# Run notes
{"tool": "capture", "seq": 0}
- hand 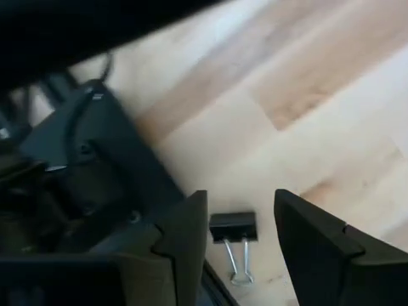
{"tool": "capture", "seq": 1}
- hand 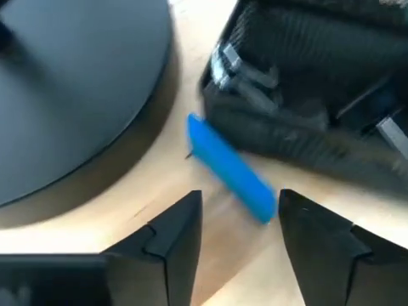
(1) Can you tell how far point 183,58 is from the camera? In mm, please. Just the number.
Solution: 137
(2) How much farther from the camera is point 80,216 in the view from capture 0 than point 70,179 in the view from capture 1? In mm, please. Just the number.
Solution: 42
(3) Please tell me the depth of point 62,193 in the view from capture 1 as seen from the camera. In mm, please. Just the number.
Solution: 100
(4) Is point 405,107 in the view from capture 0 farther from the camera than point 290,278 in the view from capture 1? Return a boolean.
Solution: True
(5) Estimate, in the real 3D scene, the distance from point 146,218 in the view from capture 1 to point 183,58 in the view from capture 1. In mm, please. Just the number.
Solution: 79
